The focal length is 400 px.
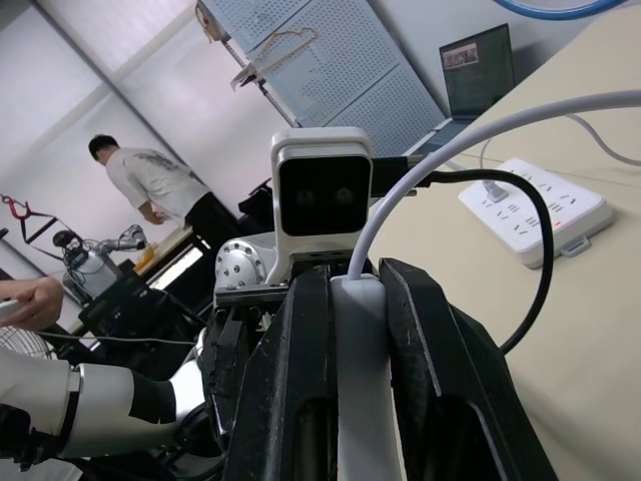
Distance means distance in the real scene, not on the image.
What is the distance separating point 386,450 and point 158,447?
269mm

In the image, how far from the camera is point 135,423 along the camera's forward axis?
28.6 cm

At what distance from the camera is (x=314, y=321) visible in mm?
72

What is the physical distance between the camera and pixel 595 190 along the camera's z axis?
395 millimetres

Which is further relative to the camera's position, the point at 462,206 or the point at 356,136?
the point at 462,206

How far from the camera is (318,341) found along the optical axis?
0.217 ft

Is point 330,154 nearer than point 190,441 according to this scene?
Yes

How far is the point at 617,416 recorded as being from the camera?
9.34 inches

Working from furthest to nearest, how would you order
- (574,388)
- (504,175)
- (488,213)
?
(488,213)
(574,388)
(504,175)

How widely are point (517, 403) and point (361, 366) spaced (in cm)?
3.5

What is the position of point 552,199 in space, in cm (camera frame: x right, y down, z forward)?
(23.2, -4.1, 38.4)

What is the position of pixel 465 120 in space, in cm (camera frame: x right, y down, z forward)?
(48.2, -38.8, 126.2)

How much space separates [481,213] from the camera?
0.45 metres

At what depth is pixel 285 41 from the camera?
150.1 cm

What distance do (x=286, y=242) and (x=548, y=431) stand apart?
22.0cm

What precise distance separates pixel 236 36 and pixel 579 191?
142.7 centimetres

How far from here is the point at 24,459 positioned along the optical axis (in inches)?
9.83
